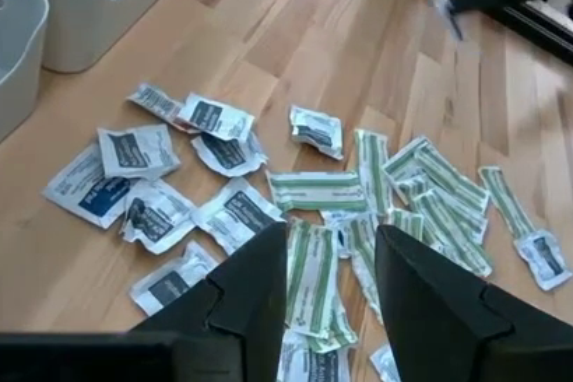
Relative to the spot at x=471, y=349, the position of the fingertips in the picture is higher.
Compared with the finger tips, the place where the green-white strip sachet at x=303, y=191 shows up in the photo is higher.
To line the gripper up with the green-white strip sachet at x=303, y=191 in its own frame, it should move 0.5cm to the left and 8.1cm down.
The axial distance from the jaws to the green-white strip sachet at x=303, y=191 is 23.6cm.
